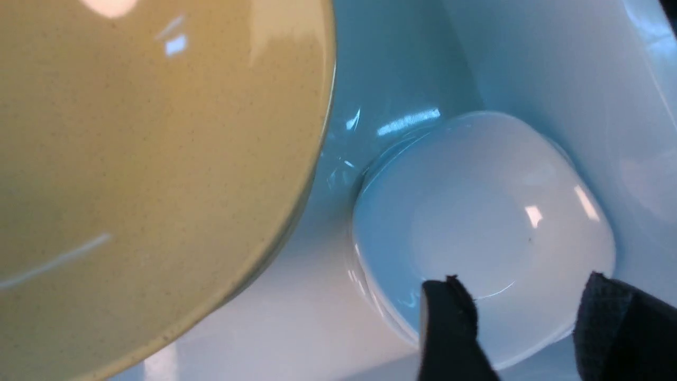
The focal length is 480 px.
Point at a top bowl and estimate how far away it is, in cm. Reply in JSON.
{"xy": [133, 159], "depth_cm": 21.3}
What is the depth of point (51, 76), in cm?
21.9
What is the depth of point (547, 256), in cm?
26.9
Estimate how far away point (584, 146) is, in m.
0.26
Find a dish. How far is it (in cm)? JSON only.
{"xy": [484, 211], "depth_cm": 28.1}
